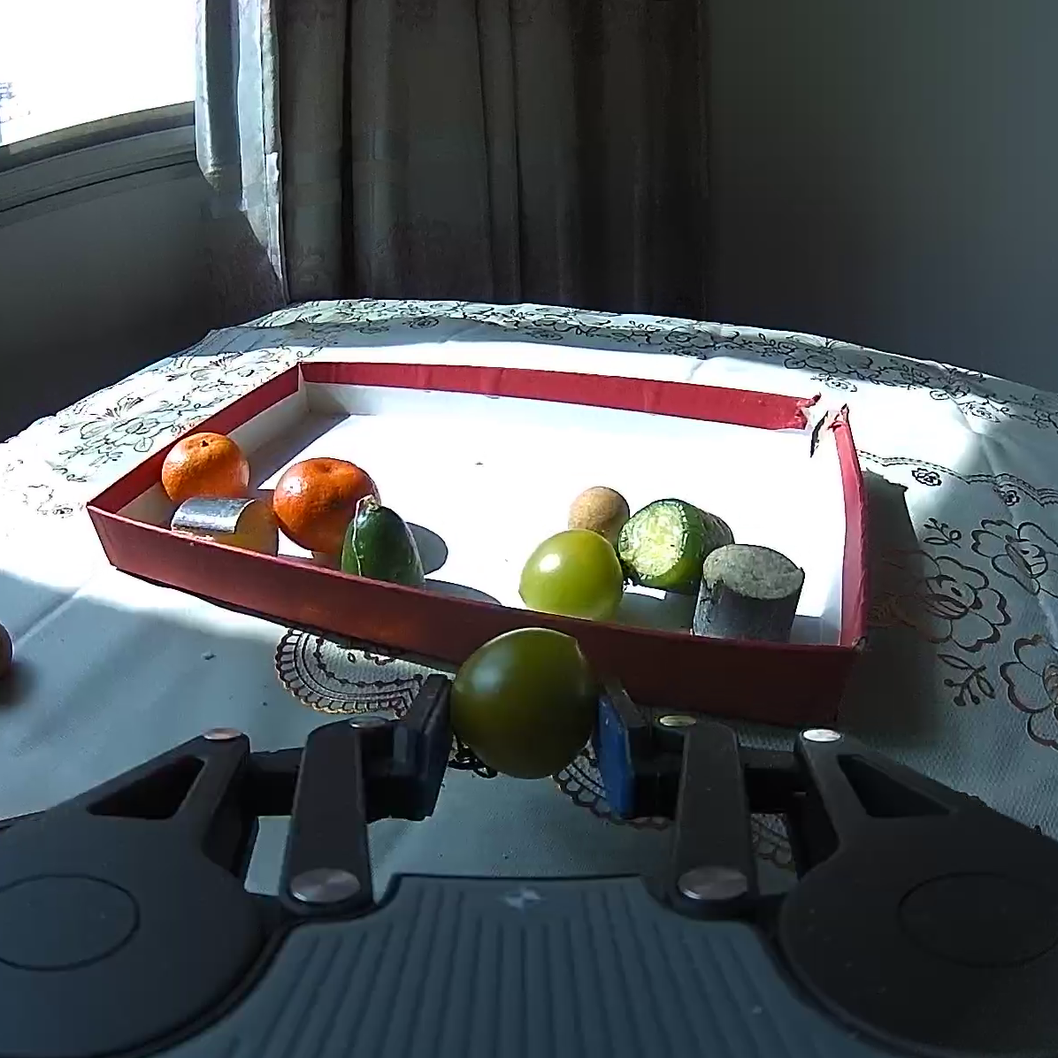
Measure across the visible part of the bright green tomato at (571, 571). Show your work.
Actual span ≈ 3.2 cm
Opposite edges: (526, 565), (622, 579)
Span in the image = √((622 - 526)² + (579 - 565)²) = 97 px
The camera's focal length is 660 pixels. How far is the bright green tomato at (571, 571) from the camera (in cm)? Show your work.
Depth = focal length · actual span / span in the image = 660 · 3.2 / 97 = 21.8 cm
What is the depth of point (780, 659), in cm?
16.9
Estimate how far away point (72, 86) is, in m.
0.590
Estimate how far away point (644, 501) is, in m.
0.299
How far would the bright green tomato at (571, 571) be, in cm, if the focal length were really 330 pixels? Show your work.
Depth = focal length · actual span / span in the image = 330 · 3.2 / 97 = 10.9 cm
